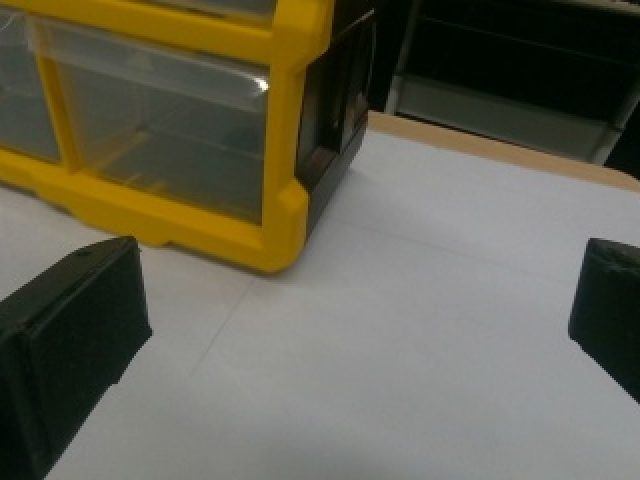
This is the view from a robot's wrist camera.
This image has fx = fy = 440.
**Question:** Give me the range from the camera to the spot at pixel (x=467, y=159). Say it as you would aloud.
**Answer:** Fifteen inches.

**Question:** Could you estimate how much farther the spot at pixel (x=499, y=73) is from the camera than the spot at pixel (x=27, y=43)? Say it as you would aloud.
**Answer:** Fifty-five inches.

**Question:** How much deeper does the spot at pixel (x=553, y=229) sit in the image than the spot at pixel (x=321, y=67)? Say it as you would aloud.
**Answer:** Five inches.

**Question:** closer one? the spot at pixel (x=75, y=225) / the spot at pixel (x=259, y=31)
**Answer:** The spot at pixel (x=259, y=31).

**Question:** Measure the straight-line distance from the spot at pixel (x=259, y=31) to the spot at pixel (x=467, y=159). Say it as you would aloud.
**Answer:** Eleven inches.

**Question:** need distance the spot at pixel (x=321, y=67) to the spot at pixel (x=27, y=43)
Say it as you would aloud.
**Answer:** Five inches.

